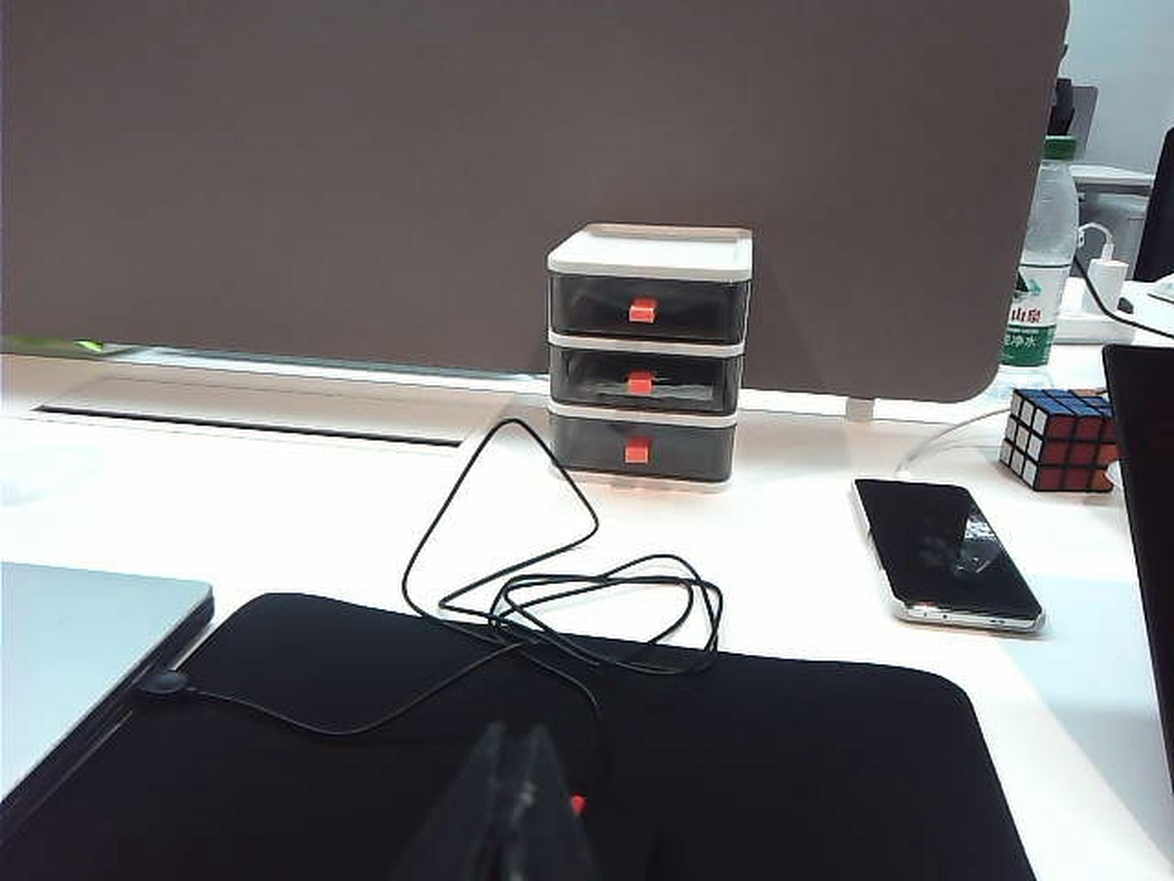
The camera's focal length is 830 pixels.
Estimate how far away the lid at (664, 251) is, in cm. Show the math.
Actual size ~ 13.0 cm
Opposite edges: (557, 248), (751, 255)
Size in the image = sqrt((751 - 557)**2 + (255 - 248)**2) = 194 px
Distance = focal length * actual size / size in the image = 830 * 13.0 / 194 = 55.6 cm
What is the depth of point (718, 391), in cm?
54.7
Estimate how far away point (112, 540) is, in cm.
49.8
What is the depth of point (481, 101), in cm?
65.2
